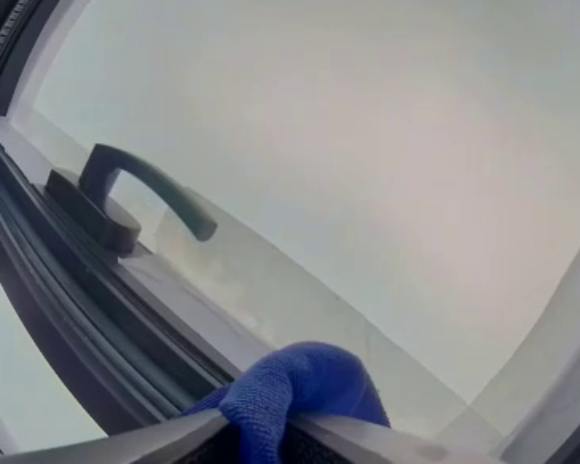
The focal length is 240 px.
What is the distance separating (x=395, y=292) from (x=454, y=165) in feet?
0.288

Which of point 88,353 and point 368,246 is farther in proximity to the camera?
point 368,246

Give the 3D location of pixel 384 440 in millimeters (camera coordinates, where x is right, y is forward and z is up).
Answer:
(35, 60, -67)

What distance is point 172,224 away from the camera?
0.172 m

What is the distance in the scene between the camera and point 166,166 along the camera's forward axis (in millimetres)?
177

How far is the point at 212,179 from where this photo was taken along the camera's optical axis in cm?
16.8

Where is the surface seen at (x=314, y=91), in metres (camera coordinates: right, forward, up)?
(0.018, 0.160, 0.095)

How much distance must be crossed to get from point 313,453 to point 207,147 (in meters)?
0.189

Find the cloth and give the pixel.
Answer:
[289, 412]

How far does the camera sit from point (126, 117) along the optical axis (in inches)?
7.51

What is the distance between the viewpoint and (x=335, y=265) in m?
0.149

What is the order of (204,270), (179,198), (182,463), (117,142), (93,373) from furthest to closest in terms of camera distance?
(117,142) → (204,270) → (179,198) → (93,373) → (182,463)

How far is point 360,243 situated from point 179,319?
11.7cm

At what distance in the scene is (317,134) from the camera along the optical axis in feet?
0.516

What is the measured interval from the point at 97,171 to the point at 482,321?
0.936 ft

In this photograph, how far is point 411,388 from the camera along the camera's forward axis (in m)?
0.131

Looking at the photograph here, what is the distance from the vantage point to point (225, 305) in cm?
15.9

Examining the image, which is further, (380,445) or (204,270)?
(204,270)
